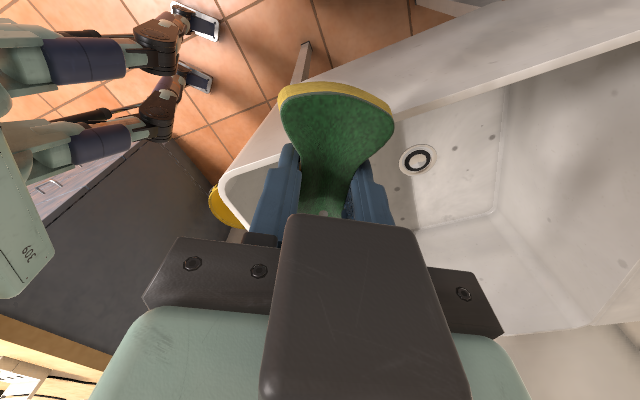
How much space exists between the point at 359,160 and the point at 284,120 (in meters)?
0.044

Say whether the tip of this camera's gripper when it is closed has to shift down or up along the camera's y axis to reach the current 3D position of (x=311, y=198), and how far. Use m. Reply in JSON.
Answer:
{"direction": "down", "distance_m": 0.020}

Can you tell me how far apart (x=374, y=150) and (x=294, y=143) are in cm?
4.1

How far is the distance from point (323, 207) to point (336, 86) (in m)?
0.072

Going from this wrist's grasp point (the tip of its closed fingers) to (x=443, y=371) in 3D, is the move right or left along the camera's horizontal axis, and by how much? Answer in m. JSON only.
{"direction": "right", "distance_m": 0.016}

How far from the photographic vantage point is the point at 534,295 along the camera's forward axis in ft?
1.769

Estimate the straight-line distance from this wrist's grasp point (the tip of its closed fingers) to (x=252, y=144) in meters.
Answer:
0.168

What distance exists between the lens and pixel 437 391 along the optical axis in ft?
0.113

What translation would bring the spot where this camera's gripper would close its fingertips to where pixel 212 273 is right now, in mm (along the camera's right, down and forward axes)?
(-31, 40, -92)

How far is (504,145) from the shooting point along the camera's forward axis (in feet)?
1.834

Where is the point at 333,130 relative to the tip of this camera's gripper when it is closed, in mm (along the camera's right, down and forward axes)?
(5, -15, -32)

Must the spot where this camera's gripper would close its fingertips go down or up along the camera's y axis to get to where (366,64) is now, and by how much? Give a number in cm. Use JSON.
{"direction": "up", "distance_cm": 20.5}

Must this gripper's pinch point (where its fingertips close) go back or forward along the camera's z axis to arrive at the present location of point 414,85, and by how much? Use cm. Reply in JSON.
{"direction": "forward", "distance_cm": 9.1}

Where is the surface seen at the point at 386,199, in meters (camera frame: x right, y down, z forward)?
(0.032, 0.000, 0.119)

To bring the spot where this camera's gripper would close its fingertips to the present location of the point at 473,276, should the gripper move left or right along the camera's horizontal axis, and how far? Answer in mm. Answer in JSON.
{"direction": "right", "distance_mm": 48}

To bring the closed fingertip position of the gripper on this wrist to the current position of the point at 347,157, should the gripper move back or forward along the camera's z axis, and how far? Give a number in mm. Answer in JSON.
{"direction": "back", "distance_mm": 25}

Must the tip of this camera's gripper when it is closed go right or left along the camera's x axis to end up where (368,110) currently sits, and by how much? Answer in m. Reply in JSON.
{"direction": "right", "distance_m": 0.021}

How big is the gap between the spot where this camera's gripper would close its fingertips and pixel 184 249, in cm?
10.3

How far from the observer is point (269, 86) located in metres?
1.013

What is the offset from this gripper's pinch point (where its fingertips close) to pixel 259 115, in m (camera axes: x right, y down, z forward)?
(-0.274, -0.358, 0.937)
